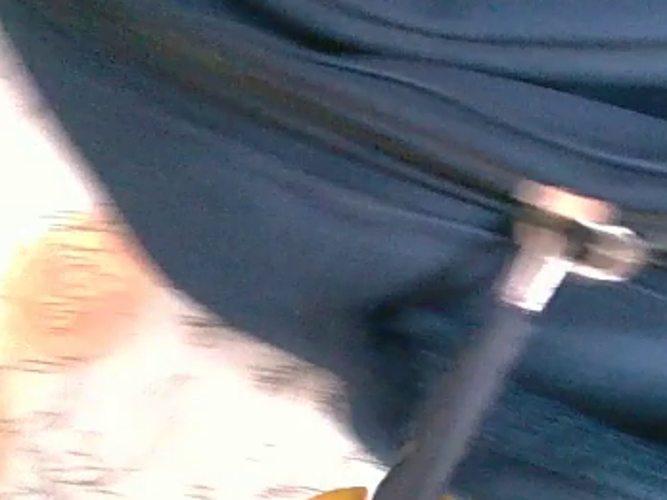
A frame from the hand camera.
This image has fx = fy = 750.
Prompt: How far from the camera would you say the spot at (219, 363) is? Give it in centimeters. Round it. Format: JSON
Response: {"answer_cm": 14}

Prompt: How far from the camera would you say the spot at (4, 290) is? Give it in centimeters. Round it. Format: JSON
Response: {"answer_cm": 15}

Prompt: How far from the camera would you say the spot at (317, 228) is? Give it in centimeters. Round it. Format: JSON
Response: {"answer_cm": 11}

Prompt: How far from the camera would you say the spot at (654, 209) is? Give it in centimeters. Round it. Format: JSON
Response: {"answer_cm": 9}

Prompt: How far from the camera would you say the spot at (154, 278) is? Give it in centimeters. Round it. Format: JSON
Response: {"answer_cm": 15}

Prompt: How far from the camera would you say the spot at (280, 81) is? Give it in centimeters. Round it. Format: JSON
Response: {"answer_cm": 11}

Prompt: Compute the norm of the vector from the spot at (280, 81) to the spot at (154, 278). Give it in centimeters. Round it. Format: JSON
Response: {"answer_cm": 6}

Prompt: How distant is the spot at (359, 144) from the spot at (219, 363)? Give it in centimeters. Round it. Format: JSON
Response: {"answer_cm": 6}

